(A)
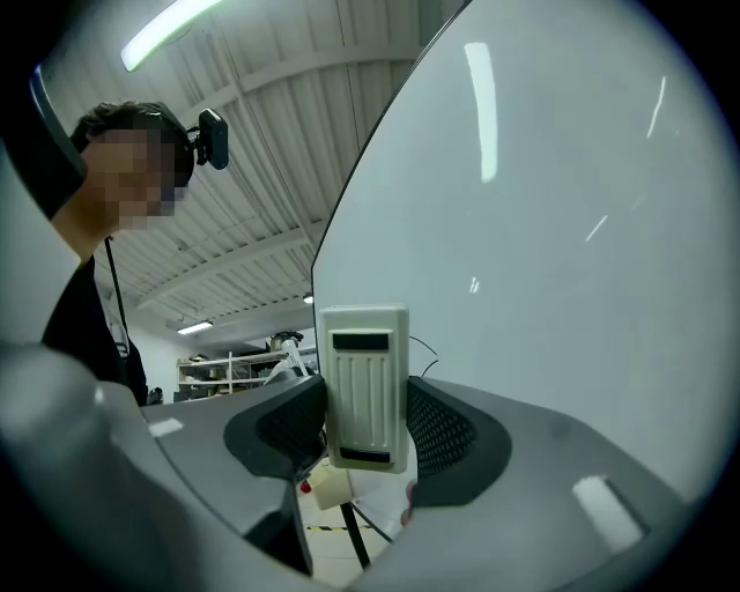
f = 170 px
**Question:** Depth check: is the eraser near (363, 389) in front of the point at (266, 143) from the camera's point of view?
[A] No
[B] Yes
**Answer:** B

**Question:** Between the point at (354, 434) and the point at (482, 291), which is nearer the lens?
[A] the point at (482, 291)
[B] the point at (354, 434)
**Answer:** B

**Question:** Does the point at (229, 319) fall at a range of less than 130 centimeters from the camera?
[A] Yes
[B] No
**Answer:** B

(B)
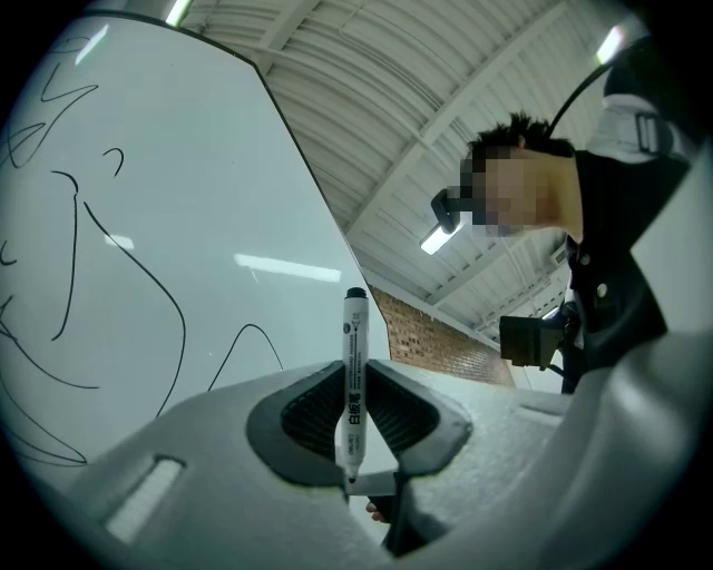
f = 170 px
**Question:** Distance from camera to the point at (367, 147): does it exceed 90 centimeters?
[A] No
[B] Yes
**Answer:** B

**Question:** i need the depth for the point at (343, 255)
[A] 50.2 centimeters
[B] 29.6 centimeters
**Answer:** A

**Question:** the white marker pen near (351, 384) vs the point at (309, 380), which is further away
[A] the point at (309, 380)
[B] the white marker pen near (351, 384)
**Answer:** B

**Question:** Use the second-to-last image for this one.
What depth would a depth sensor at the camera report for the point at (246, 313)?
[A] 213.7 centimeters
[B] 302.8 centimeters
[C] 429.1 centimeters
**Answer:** B

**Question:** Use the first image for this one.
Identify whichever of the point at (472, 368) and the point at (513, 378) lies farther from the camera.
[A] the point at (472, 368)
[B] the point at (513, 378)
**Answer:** A

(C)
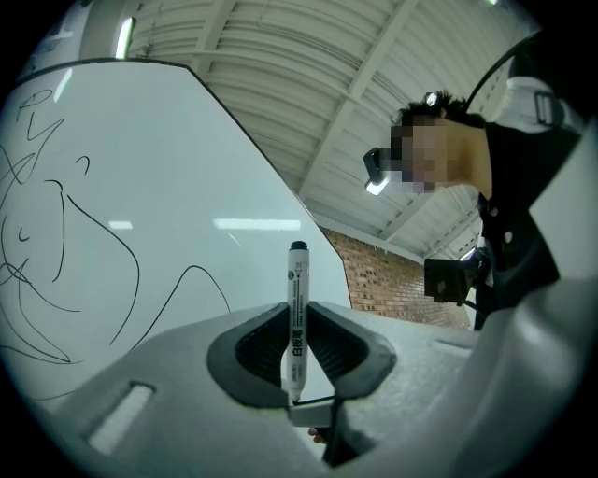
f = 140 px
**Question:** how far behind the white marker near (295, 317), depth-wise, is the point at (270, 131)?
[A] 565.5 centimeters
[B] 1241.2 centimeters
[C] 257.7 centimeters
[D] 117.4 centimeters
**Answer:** D

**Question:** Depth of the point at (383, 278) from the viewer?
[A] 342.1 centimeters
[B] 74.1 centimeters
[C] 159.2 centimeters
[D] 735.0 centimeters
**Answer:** C

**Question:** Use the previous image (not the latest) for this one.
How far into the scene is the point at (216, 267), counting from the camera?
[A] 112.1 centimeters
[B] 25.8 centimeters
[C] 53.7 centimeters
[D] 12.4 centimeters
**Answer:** D

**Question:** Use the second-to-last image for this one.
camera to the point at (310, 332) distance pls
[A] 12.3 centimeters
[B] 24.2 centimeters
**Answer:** B

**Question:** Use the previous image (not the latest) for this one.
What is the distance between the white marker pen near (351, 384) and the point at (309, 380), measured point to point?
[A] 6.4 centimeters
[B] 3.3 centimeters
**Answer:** B

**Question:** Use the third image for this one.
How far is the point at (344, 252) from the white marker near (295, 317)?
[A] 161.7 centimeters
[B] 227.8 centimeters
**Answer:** A

